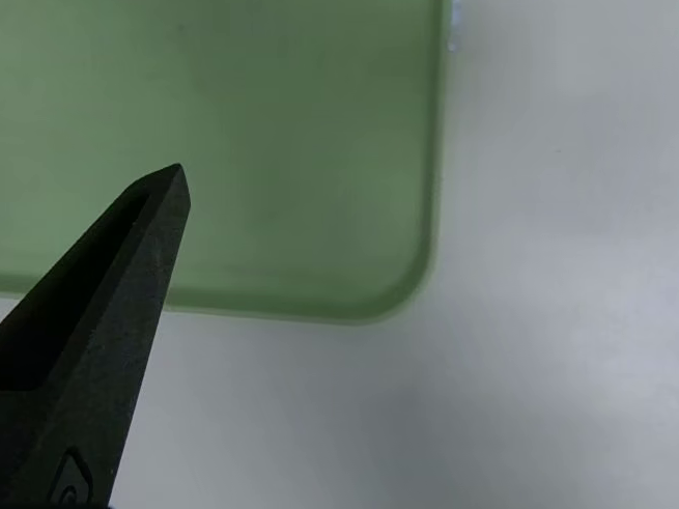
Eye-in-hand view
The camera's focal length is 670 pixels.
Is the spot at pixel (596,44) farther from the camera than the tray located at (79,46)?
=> No
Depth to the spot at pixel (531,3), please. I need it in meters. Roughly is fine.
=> 0.25 meters
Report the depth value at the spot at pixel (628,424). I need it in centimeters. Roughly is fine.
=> 27 centimeters
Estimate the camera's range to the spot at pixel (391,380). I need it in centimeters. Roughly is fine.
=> 29 centimeters
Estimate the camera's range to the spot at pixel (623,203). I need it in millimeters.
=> 257 millimeters
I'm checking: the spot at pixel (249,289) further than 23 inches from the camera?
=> No
